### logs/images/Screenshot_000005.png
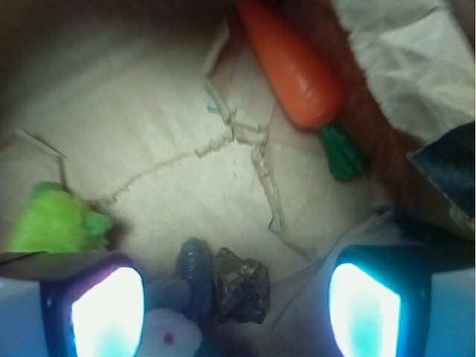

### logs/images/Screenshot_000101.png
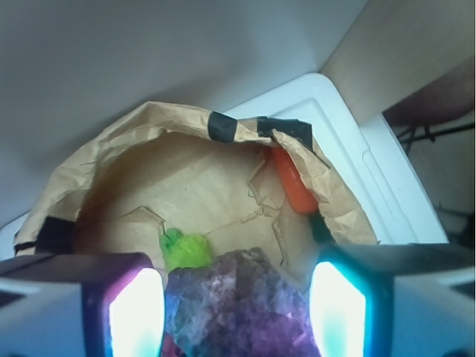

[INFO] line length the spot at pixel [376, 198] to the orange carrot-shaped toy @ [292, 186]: 99 millimetres
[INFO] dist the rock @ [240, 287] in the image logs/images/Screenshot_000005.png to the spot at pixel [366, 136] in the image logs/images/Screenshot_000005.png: 104 millimetres
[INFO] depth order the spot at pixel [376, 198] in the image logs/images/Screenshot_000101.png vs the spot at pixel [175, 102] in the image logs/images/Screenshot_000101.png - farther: the spot at pixel [376, 198] in the image logs/images/Screenshot_000101.png
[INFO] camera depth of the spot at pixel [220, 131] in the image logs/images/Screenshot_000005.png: 145 millimetres
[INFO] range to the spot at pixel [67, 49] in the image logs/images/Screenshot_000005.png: 139 millimetres
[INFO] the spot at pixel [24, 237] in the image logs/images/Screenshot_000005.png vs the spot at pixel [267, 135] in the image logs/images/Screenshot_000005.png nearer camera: the spot at pixel [24, 237] in the image logs/images/Screenshot_000005.png
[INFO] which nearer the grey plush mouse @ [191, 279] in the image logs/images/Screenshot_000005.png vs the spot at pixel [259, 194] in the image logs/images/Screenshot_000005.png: the grey plush mouse @ [191, 279] in the image logs/images/Screenshot_000005.png
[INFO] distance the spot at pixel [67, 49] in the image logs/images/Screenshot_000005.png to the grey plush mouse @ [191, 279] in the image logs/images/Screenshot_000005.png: 151 millimetres
